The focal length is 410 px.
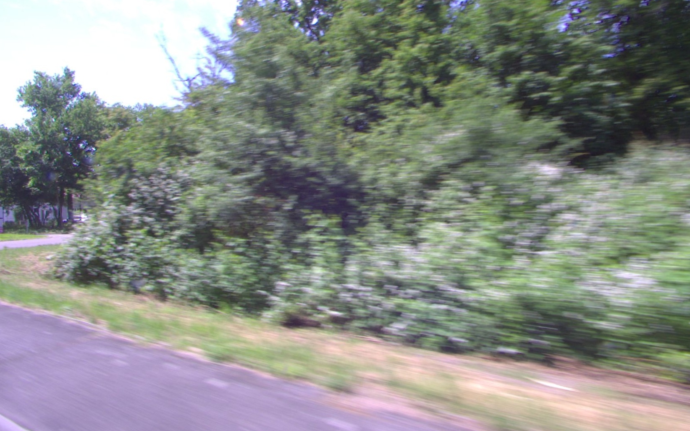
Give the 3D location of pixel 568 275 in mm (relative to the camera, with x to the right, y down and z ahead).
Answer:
(2922, 764, 5387)

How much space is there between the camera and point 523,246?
7083 millimetres

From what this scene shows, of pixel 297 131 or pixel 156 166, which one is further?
pixel 156 166

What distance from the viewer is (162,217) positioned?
36.4ft

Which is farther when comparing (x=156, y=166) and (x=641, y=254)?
(x=156, y=166)

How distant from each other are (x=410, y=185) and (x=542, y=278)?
377cm

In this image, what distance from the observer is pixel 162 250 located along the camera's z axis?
395 inches

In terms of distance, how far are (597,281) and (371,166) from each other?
222 inches

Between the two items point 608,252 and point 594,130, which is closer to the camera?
point 608,252

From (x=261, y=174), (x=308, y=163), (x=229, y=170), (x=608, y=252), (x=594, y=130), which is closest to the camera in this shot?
(x=608, y=252)

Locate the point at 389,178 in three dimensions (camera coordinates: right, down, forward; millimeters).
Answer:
(1034, -801, 9468)

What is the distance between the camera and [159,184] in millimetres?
11176

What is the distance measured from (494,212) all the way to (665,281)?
259 centimetres

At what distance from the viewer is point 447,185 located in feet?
27.9

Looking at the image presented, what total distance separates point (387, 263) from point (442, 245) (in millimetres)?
1111

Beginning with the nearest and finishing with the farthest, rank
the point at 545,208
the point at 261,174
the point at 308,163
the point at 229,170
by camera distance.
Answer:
1. the point at 545,208
2. the point at 308,163
3. the point at 261,174
4. the point at 229,170

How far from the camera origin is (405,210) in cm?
900

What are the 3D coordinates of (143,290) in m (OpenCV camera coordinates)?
(-4.93, 1.76, 10.11)

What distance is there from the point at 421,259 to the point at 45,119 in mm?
49648

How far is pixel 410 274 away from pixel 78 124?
45808mm

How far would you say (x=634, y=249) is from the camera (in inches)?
257

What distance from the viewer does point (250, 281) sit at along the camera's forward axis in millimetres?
7956

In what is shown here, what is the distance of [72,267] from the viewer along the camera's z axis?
36.1ft
